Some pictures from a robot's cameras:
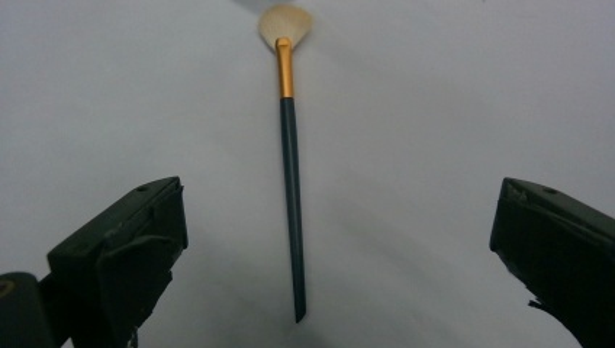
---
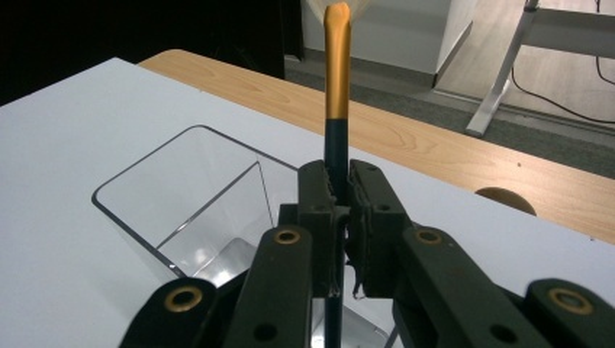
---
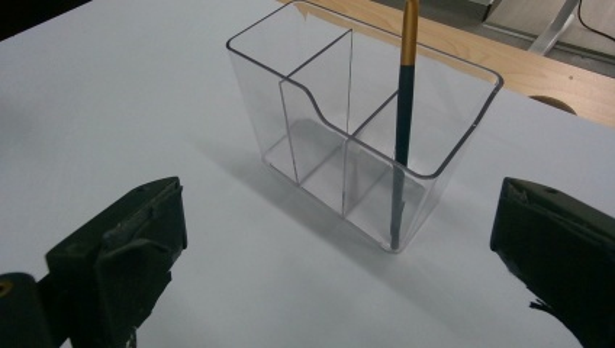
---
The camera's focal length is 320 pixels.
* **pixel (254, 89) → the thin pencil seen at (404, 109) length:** 81 millimeters.
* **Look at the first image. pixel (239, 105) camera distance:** 169 millimeters.
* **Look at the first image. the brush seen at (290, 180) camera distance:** 157 millimeters.
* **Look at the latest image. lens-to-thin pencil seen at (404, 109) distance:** 163 millimeters.
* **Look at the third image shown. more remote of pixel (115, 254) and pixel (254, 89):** Pixel (254, 89).
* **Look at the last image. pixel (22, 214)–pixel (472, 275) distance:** 321 millimeters.
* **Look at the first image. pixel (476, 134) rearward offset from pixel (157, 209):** 85 millimeters.
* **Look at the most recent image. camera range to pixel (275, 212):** 222 millimeters.
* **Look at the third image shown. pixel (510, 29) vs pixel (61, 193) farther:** Pixel (510, 29).
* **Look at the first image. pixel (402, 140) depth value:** 163 millimeters.
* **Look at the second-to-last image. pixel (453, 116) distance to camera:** 1398 millimeters.
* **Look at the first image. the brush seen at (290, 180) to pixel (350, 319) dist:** 72 millimeters.
